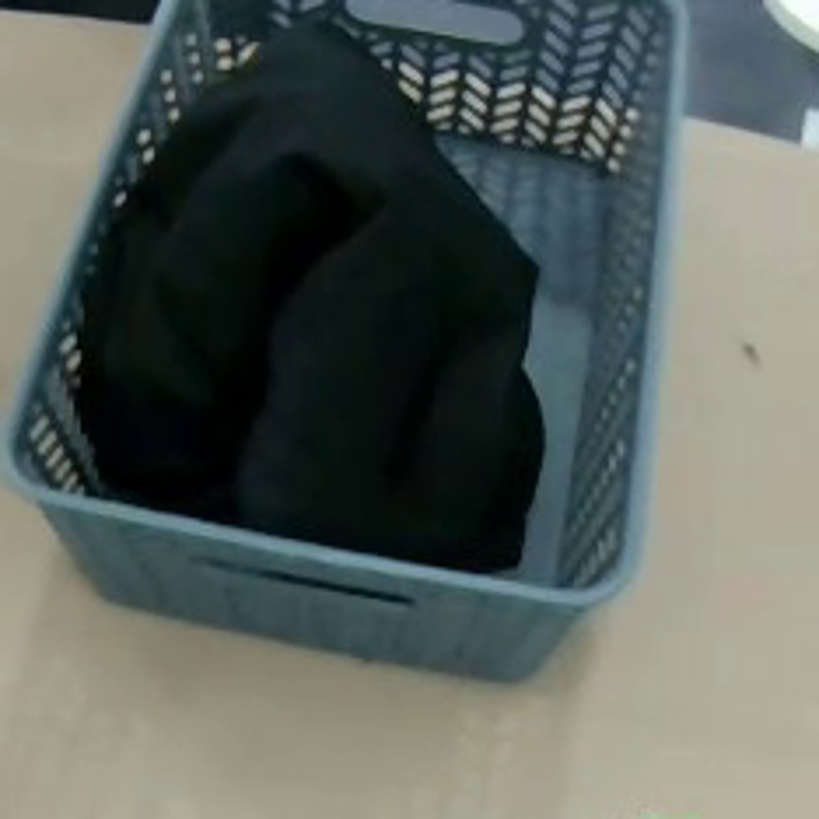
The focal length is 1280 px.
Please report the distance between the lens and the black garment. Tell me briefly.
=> About 41.8cm from the camera.
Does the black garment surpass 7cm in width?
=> Yes.
